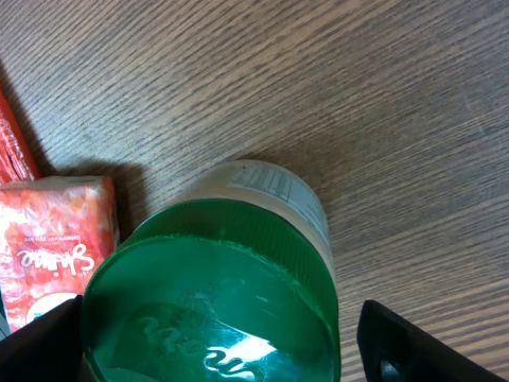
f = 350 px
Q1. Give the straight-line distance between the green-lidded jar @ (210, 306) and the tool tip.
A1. About 0.018 metres.

